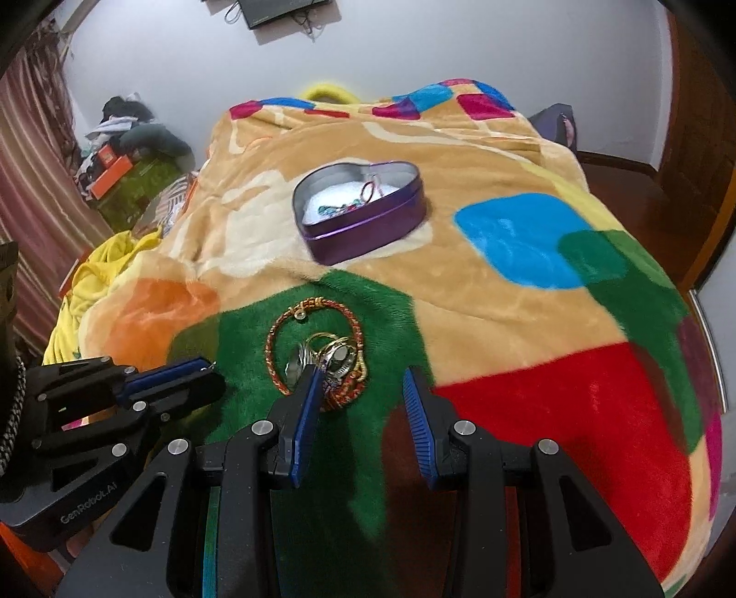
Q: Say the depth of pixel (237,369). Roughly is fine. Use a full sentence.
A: Pixel (237,369) sits 0.14 m from the camera.
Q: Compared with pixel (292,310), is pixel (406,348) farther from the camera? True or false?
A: False.
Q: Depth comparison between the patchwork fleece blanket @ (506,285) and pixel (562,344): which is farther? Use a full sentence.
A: Of the two, the patchwork fleece blanket @ (506,285) and pixel (562,344), the farther is the patchwork fleece blanket @ (506,285).
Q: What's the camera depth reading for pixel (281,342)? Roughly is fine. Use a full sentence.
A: Pixel (281,342) has a depth from the camera of 0.15 m.
